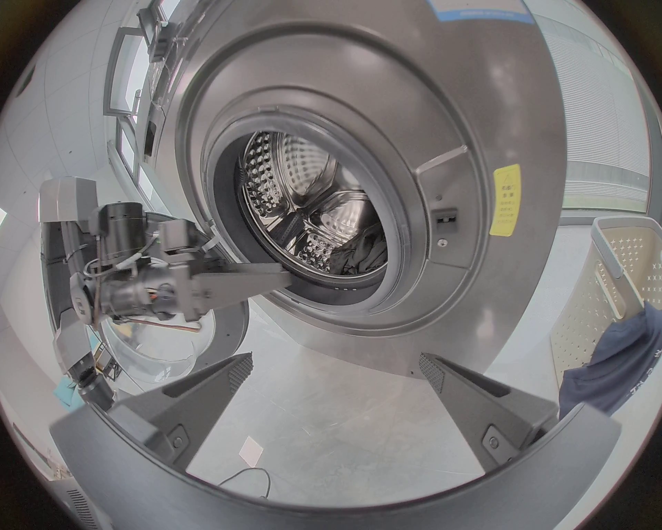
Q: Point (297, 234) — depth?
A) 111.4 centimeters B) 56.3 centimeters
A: B)
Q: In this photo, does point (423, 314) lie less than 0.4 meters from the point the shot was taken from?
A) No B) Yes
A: B)
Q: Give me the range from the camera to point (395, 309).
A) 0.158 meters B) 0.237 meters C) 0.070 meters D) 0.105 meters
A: B)
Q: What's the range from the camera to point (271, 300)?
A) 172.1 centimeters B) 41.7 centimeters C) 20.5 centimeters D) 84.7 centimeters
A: B)
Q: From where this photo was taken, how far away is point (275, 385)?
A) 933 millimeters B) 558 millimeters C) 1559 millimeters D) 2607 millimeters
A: B)
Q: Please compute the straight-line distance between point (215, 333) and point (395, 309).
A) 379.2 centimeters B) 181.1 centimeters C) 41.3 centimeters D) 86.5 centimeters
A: C)
